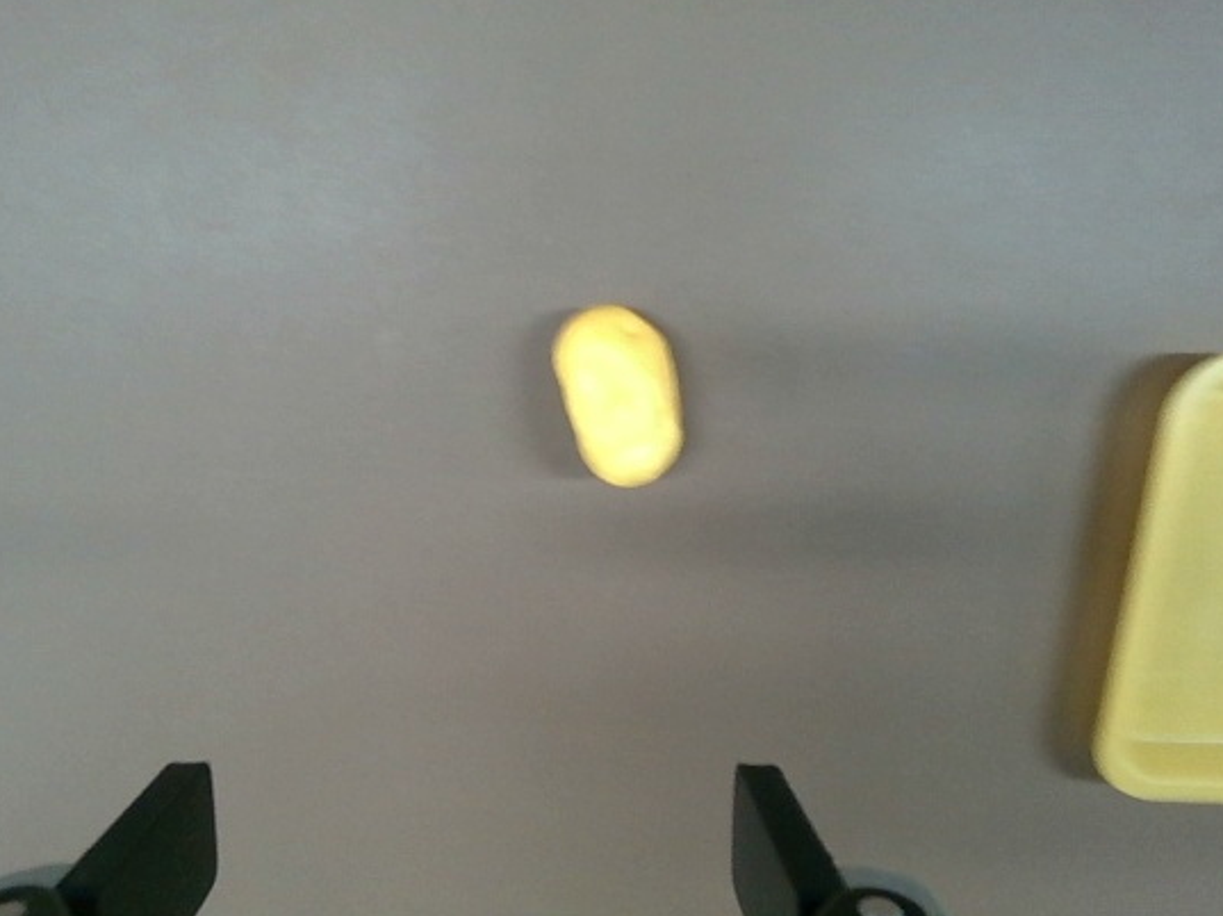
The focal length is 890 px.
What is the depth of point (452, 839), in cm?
56.4
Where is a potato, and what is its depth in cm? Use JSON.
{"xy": [616, 395], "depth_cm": 43.9}
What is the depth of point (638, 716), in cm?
53.7
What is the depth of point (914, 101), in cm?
44.5
